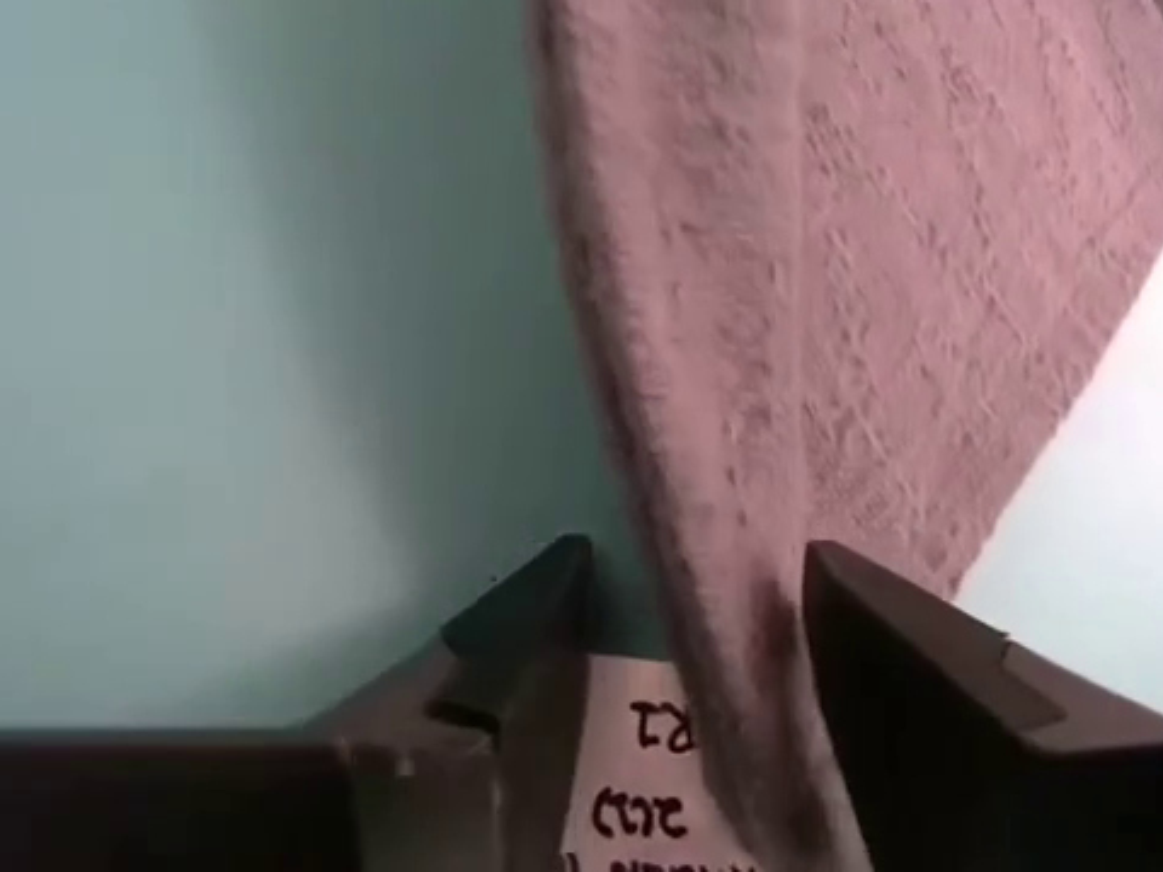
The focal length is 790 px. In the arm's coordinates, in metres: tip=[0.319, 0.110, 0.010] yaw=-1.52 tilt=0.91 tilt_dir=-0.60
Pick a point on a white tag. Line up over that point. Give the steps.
White tag: pixel (650, 752)
Going straight down, the gripper lands at: (699, 573)
Error right in the image ≈ -0.008 m
Error up in the image ≈ -0.023 m
Image right, in the arm's axes = (cos(yaw), sin(yaw)) = (cos(-1.52), sin(-1.52)) = (0.051, -0.999)
Image up, in the arm's axes = (-sin(yaw), cos(yaw)) = (0.999, 0.051)
Move = error right * image right + error up * image up = -0.008 * (0.051, -0.999) + (-0.023) * (0.999, 0.051) = (-0.023, 0.007) m
Goal = tip + move = (0.319, 0.110) + (-0.023, 0.007) = (0.296, 0.117) m
Length of the move = sqrt((-0.023)^2 + 0.007^2) = 0.024 m
Lined up already (within 0.02 m)? 0.024 >= 0.02, so no
